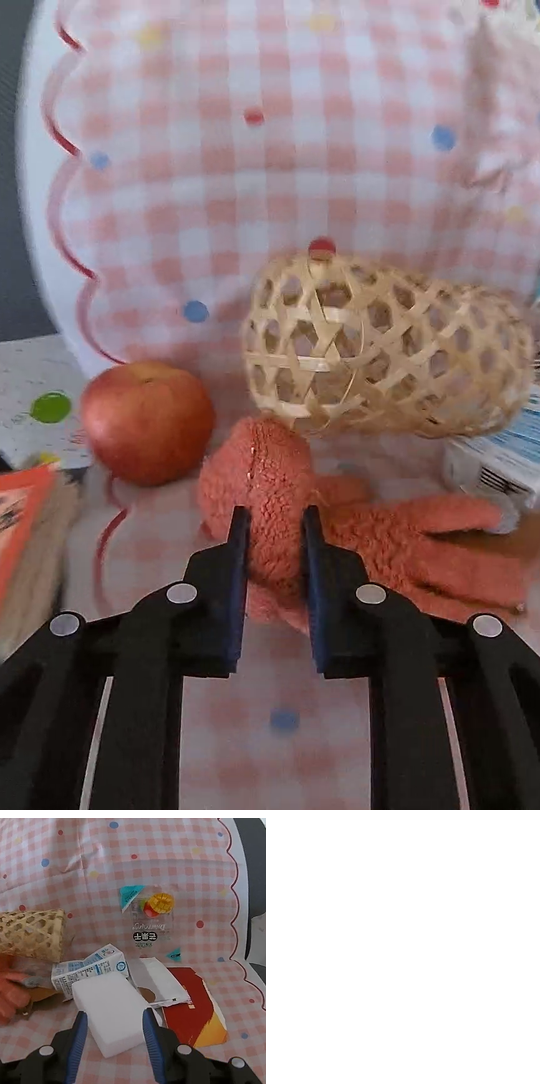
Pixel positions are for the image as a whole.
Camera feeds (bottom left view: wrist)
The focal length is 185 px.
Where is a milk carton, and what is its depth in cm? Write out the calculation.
Position in the image: (90, 968)
Edge pixels: (53, 985), (124, 957)
Span in pixels = √((124 - 53)² + (985 - 957)²) = 76 px
Real span ≈ 10.6 cm
Depth = focal length × real span / span in pixels = 185 × 10.6 / 76 = 25.8 cm
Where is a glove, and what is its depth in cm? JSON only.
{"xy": [1, 990], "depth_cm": 21.8}
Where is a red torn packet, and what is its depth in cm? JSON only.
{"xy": [192, 1006], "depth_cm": 22.2}
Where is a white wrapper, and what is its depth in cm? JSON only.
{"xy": [159, 979], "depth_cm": 26.5}
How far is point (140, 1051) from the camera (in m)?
0.18
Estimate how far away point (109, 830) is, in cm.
24.2
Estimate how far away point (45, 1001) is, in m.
0.25
